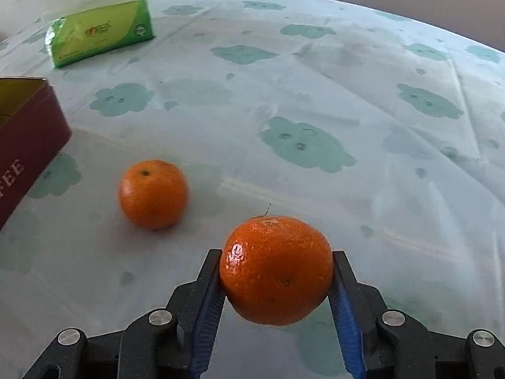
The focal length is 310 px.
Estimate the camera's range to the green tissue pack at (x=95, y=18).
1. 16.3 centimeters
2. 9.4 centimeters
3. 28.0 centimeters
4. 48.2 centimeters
3.
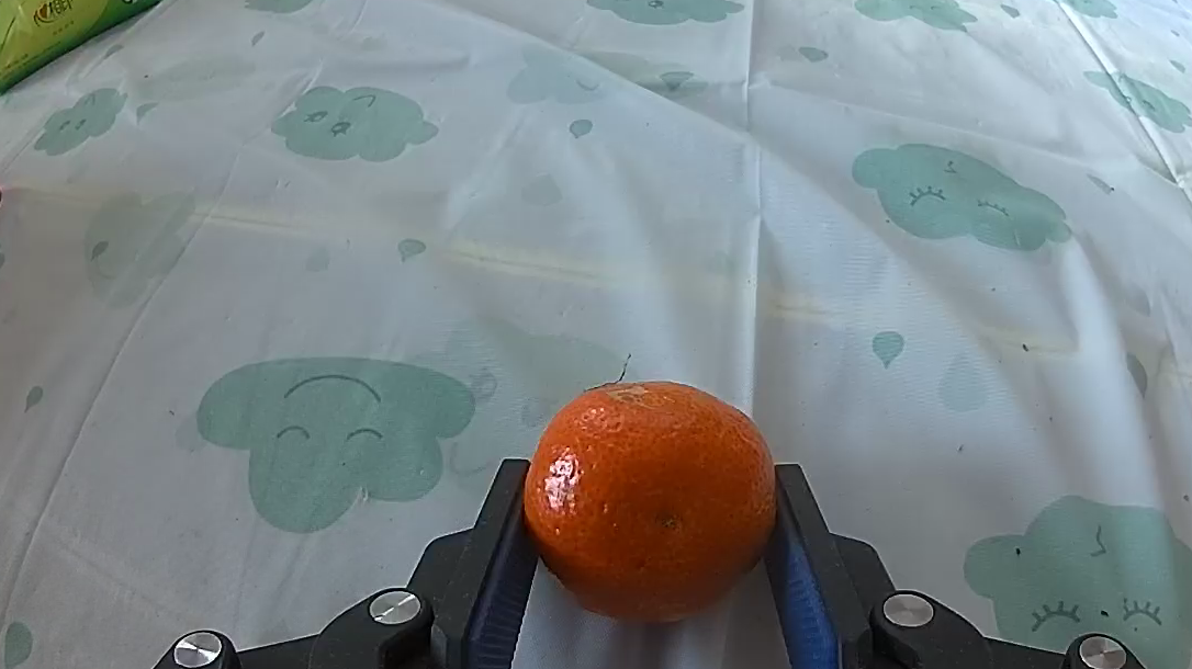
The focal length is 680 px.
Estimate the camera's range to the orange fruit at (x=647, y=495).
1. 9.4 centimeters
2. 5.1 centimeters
1.
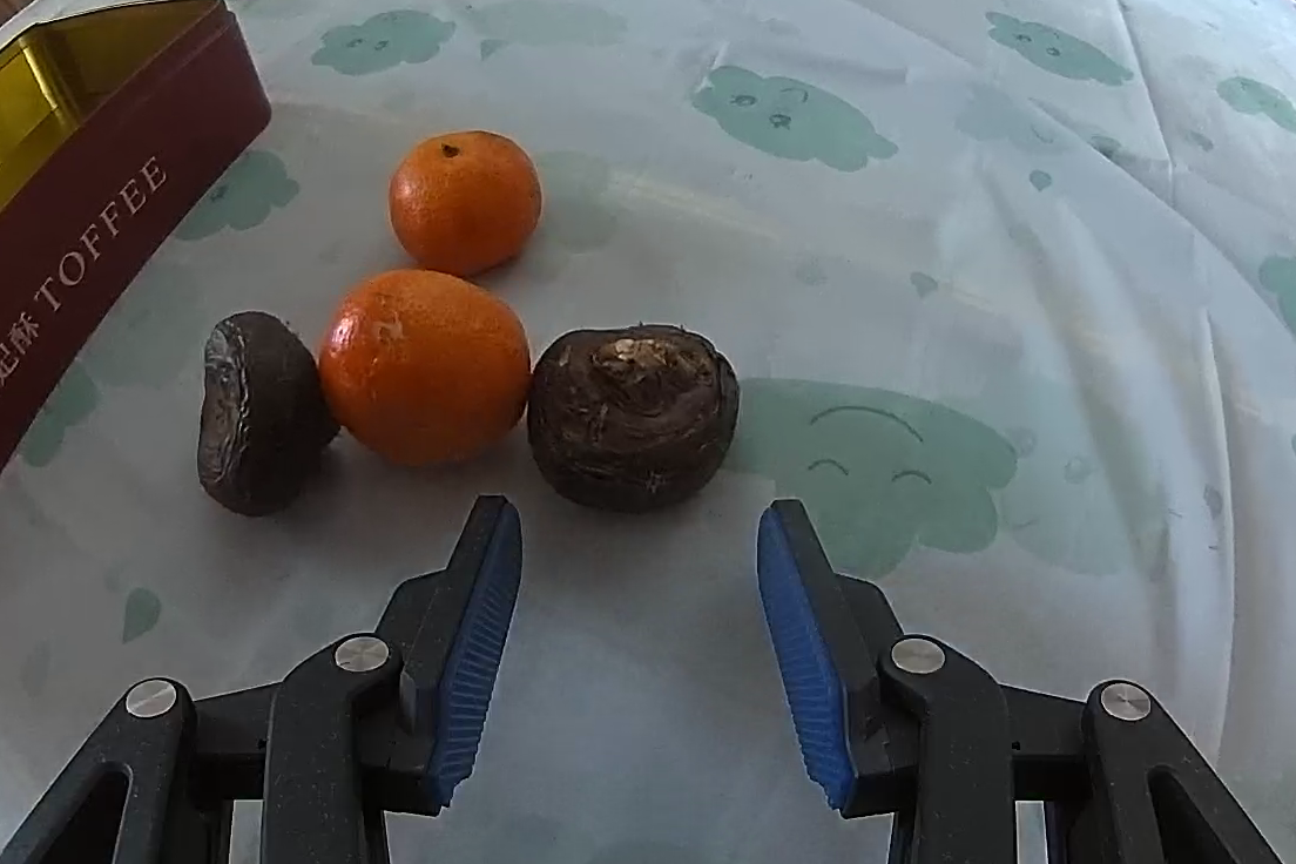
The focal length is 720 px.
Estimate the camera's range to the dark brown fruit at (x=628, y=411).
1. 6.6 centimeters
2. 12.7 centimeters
2.
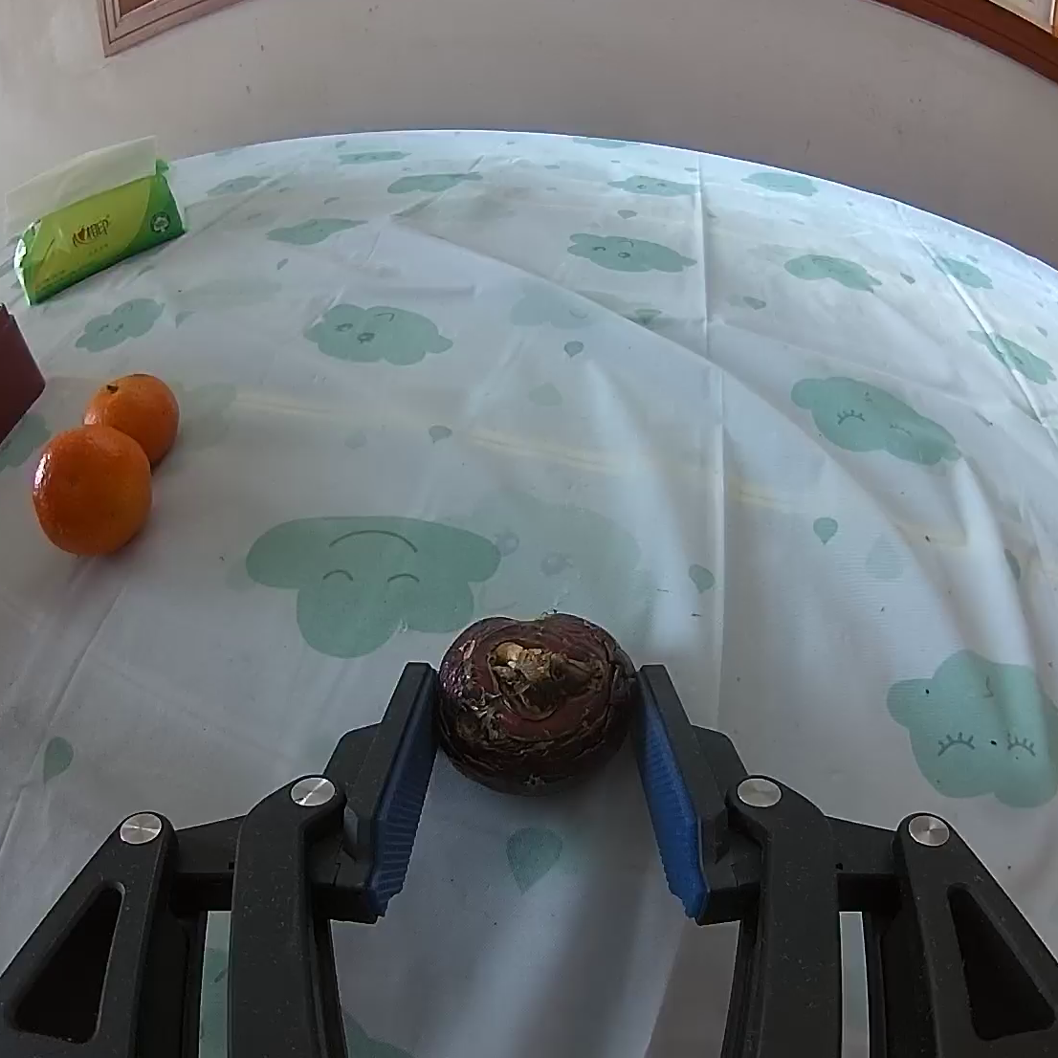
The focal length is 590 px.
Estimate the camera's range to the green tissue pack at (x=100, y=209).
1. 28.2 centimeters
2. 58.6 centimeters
1.
